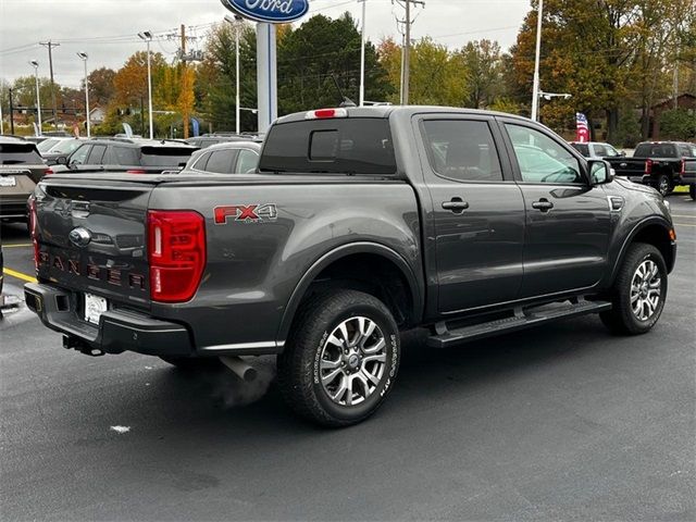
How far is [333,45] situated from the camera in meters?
66.6

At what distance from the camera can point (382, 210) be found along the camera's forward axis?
4.38 metres

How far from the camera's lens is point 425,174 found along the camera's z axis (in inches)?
186

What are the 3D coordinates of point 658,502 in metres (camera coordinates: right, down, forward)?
(1.48, 1.16, 3.41)

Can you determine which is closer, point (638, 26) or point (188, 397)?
point (188, 397)

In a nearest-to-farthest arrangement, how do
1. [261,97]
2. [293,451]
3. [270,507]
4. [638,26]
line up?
1. [270,507]
2. [293,451]
3. [261,97]
4. [638,26]

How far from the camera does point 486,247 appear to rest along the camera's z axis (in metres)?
4.95

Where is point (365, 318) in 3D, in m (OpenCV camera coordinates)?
(0.11, 0.35, 4.33)

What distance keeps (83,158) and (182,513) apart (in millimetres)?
13129

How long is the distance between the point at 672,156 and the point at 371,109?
71.8 ft

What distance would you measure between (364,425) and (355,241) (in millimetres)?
1120

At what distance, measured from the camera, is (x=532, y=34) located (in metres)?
58.6

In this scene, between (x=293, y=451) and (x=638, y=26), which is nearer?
(x=293, y=451)

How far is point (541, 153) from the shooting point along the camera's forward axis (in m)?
5.69

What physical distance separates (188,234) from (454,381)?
2450 mm

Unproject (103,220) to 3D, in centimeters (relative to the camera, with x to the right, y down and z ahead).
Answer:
(-134, -22, 391)

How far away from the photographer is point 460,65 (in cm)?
6856

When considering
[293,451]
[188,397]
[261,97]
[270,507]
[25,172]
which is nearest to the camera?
[270,507]

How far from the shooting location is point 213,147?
37.7 ft

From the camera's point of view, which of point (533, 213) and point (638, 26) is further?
point (638, 26)

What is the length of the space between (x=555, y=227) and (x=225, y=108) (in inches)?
2635

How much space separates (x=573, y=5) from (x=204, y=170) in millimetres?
52093

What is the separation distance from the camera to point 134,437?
13.6ft
